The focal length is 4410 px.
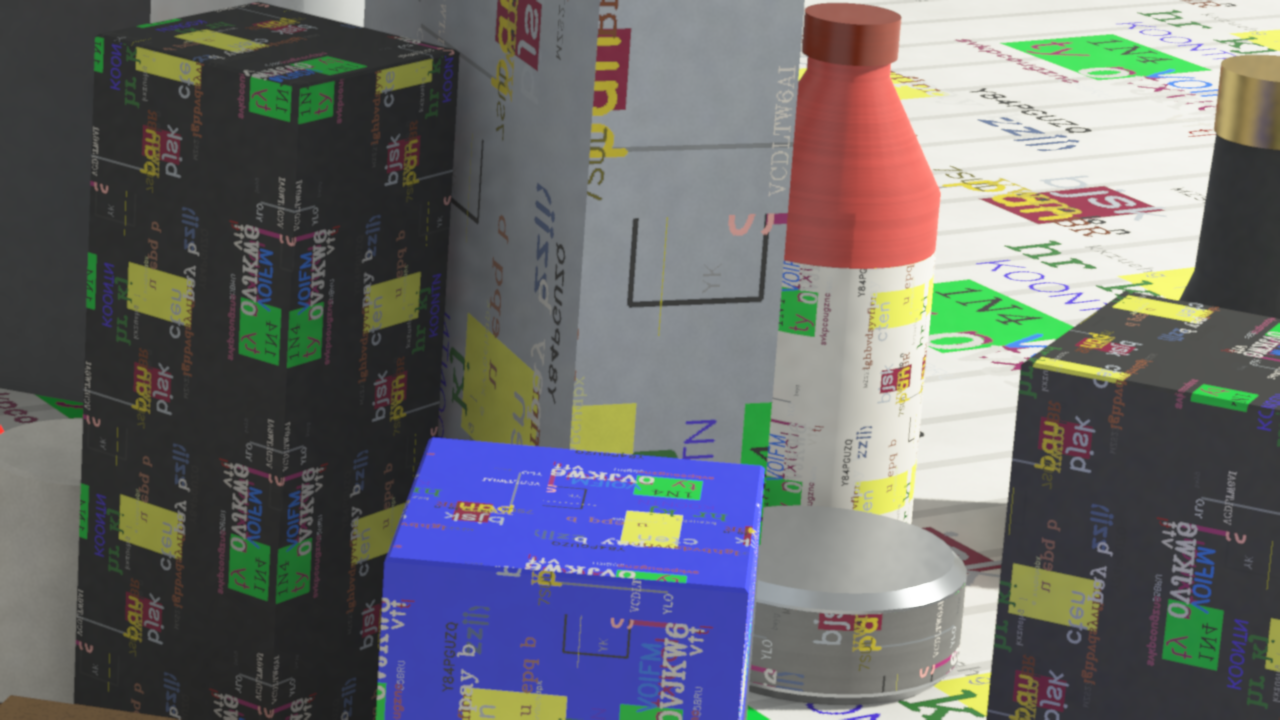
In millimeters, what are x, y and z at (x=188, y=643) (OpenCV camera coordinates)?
(-120, 76, 1174)

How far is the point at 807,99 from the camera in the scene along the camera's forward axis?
1.354 meters

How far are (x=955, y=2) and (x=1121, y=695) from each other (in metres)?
1.309

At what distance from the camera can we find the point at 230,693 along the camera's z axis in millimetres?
1168

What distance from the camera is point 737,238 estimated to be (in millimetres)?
1108

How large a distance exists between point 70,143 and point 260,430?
0.373m

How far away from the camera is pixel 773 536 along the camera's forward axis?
4.351 feet

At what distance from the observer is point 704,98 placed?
1093 millimetres

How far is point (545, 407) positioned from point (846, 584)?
19.3 cm

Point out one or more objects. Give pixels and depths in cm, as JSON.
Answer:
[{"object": "can", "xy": [853, 607], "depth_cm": 128.1}]

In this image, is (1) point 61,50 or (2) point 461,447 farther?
(1) point 61,50

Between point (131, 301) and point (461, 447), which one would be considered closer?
point (461, 447)

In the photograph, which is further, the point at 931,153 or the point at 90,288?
the point at 931,153

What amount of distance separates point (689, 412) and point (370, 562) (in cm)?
11.3

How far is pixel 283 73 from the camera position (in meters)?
1.122

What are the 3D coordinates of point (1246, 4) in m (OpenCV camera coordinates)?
(0.313, -0.184, 2.278)

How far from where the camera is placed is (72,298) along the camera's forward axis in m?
1.507

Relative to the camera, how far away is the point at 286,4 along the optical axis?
132.5 centimetres
